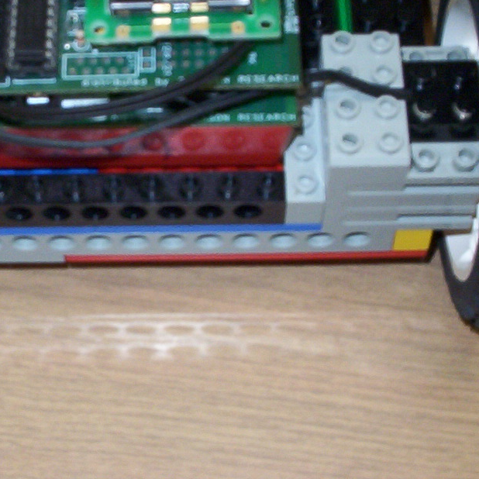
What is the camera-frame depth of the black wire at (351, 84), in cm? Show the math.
Edges: (306, 72), (408, 94)
Physical size parallel to the image plane ≈ 2.1 cm
Size in pixels = √((408 - 306)² + (94 - 72)²) = 104 px
Focal length ≈ 1430 px
Depth = focal length × physical size / size in pixels = 1430 × 2.1 / 104 = 28.9 cm
